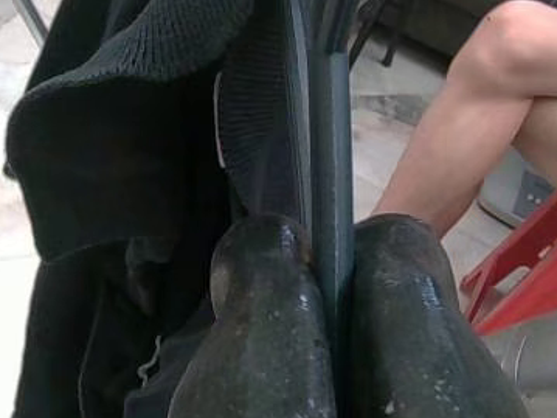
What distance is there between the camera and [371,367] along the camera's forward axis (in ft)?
0.21

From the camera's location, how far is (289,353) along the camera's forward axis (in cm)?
6.2

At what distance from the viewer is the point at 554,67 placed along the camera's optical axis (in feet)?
2.27

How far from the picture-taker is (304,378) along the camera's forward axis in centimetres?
6.0

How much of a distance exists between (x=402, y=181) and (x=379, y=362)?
766 millimetres

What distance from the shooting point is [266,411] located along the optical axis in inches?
2.26

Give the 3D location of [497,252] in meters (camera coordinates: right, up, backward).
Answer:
(0.389, -0.078, -1.099)

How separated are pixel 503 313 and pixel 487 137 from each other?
0.26m

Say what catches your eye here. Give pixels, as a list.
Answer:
- hanger bar [329,151]

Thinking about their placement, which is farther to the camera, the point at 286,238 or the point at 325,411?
the point at 286,238

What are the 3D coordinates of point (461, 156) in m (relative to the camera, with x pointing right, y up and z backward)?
(0.228, 0.065, -0.771)

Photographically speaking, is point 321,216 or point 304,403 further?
point 321,216

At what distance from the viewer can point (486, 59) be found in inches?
28.00

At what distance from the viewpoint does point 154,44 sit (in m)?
0.13

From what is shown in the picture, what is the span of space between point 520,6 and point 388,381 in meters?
0.73

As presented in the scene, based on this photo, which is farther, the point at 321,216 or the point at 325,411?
the point at 321,216

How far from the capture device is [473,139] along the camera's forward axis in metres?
0.76

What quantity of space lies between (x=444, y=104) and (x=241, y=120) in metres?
0.67
